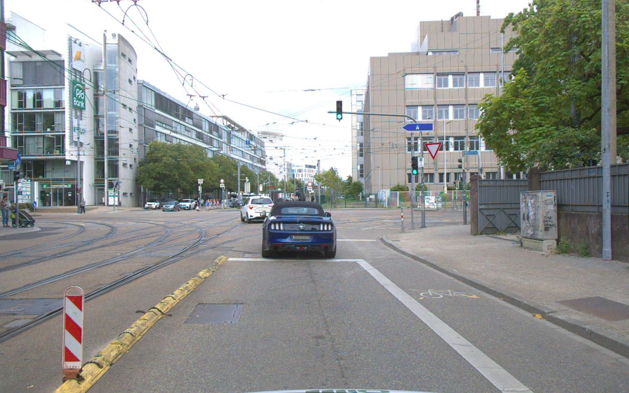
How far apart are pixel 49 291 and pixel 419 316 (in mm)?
6133

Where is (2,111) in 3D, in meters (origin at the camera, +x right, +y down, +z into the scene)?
(-16.05, -3.92, 26.72)

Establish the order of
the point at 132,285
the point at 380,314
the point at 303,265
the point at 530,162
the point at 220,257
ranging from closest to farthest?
the point at 380,314
the point at 132,285
the point at 303,265
the point at 220,257
the point at 530,162

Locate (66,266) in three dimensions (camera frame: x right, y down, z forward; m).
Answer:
(-5.76, 1.58, 12.01)

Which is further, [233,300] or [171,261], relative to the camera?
[171,261]

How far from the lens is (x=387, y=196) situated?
6699 cm

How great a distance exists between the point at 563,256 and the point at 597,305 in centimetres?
466

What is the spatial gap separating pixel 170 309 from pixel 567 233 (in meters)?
9.31

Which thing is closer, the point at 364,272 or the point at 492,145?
the point at 364,272

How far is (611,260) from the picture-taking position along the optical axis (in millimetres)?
10264

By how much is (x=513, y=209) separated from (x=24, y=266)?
576 inches

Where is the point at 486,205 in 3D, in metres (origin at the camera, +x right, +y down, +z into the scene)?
(5.66, 0.39, 17.87)

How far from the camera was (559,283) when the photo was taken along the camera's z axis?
8.49m

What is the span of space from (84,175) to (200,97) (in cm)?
6573

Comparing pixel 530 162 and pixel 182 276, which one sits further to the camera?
pixel 530 162

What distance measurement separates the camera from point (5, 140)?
87.7 feet

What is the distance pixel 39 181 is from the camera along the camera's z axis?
255 feet

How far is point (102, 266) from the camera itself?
12.0 m

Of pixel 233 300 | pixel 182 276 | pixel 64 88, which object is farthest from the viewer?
pixel 64 88

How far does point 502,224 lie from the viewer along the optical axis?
18.0 meters

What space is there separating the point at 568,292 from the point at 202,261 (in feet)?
26.2

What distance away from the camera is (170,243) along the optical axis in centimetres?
1763

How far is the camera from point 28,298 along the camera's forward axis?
8.11m
